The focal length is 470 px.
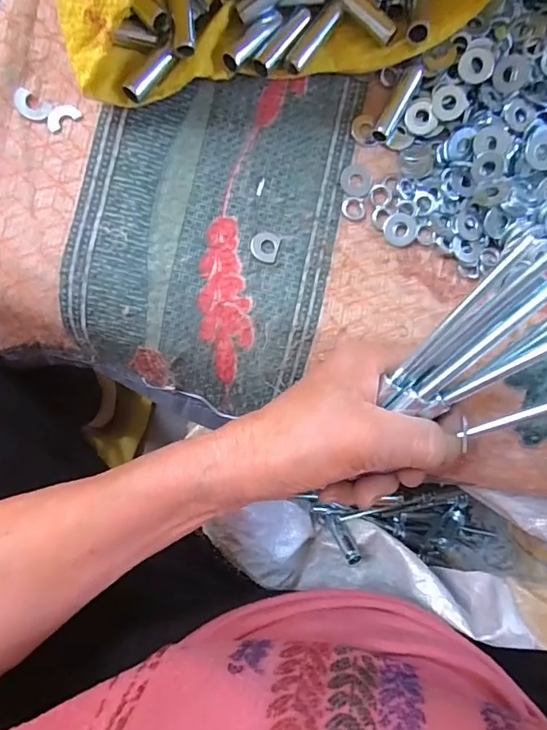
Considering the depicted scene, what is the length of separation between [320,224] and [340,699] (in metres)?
0.24

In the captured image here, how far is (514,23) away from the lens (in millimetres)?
267

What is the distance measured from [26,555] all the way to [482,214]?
29.9 cm

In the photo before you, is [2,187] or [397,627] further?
[397,627]

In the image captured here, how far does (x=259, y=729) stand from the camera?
7.59 inches

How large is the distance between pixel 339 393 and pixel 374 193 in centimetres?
12.8

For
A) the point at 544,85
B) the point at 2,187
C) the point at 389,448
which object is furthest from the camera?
the point at 544,85

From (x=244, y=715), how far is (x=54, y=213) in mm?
255

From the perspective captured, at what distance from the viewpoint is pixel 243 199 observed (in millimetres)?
263

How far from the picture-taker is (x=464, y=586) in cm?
38.4

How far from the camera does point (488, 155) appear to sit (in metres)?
0.27

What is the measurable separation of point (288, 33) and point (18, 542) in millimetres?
297

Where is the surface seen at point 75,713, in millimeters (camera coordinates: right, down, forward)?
(-86, 152, 205)

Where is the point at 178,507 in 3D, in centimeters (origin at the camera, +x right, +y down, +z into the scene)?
(-4.7, 7.0, 22.9)

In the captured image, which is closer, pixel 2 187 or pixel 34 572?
pixel 34 572

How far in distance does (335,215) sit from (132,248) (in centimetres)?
11.6

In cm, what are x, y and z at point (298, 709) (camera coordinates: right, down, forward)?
(1.1, 15.3, 20.9)

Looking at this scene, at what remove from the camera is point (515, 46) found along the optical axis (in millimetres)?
268

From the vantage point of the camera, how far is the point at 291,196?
0.878 feet

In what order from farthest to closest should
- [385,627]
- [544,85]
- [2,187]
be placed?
[385,627]
[544,85]
[2,187]

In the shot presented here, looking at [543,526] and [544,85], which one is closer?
[544,85]

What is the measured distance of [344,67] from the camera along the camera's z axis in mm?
268

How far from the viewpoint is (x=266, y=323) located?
0.854ft
